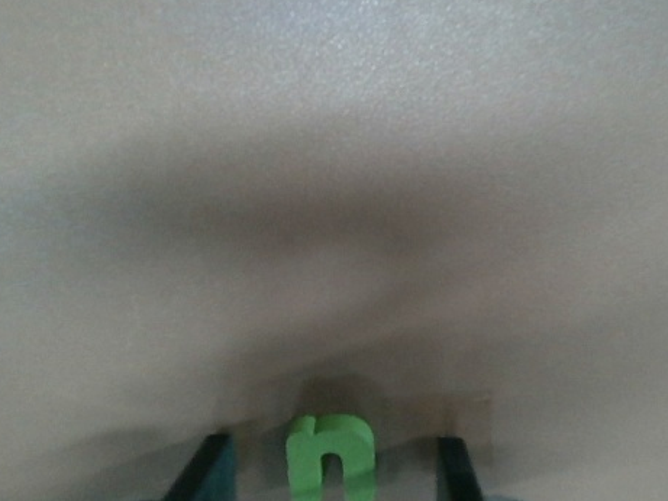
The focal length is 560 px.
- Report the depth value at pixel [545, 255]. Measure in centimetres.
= 13.9
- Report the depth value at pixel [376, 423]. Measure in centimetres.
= 15.2
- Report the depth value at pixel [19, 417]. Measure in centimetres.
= 15.7
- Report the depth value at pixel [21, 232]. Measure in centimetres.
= 14.6
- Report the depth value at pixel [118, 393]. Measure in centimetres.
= 15.4
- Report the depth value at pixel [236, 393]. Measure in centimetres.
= 15.2
